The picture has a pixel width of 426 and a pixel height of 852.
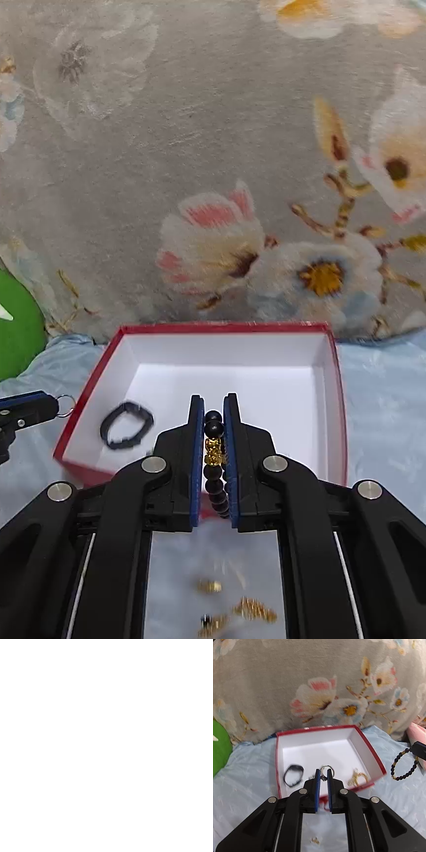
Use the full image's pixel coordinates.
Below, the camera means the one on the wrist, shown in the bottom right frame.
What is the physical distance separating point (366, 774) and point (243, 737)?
60.3 centimetres

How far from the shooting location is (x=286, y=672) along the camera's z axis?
250 millimetres

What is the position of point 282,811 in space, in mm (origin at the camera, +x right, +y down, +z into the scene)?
(-31, 54, 65)

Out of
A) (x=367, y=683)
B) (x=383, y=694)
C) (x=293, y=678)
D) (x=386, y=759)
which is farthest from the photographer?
(x=386, y=759)

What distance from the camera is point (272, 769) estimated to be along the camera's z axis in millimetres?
356

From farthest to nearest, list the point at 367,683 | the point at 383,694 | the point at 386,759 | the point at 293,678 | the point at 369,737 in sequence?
the point at 369,737 → the point at 386,759 → the point at 383,694 → the point at 367,683 → the point at 293,678

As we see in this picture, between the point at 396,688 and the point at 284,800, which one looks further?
the point at 396,688

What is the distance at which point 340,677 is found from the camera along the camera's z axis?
0.296 metres

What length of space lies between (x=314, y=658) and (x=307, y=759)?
0.361 metres

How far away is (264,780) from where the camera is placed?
320mm

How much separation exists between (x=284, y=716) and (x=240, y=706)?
203mm

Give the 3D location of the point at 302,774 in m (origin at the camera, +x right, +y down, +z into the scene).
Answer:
(-0.058, 0.101, 0.339)

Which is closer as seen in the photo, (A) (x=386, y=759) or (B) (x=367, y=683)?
(B) (x=367, y=683)

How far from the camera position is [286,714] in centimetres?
39.0

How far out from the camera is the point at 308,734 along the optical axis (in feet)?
1.275

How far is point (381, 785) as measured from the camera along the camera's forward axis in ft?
1.086

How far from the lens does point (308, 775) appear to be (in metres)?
0.343

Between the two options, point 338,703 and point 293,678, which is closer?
point 293,678

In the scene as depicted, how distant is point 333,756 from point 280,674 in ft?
1.193

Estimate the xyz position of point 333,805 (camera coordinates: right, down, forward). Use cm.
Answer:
(1.1, 4.5, 6.6)

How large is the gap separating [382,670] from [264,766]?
625 millimetres

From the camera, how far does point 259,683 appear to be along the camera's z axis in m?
0.252

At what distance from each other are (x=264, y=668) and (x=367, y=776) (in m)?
0.537
